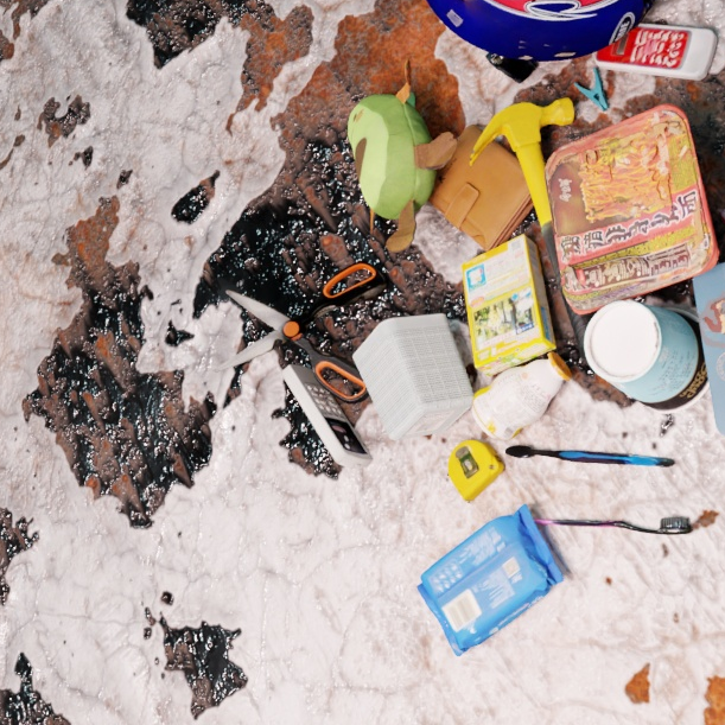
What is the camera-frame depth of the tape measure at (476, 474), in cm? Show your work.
Edge pixels: (454, 486), (494, 449)
Actual span parallel to the image plane: about 5.9 cm
Span in the image = sqrt((494 - 454)^2 + (486 - 449)^2) = 54 px
Focal length: about 1090 px
Depth = focal length * actual span / span in the image = 1090 * 5.9 / 54 = 119.1 cm
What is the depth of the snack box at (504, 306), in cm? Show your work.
Edge pixels: (496, 246), (519, 365)
Actual span parallel to the image plane: about 13.2 cm
Span in the image = sqrt((519 - 496)^2 + (365 - 246)^2) = 121 px
Depth = focal length * actual span / span in the image = 1090 * 13.2 / 121 = 118.9 cm
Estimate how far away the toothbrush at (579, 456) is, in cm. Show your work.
Edge pixels: (506, 450), (674, 463)
Actual span parallel to the image plane: about 17.6 cm
Span in the image = sqrt((674 - 506)^2 + (463 - 450)^2) = 169 px
Depth = focal length * actual span / span in the image = 1090 * 17.6 / 169 = 113.5 cm
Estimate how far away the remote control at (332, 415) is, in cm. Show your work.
Edge pixels: (294, 364), (355, 465)
Actual span parallel to the image plane: about 13.8 cm
Span in the image = sqrt((355 - 294)^2 + (465 - 364)^2) = 118 px
Depth = focal length * actual span / span in the image = 1090 * 13.8 / 118 = 127.5 cm
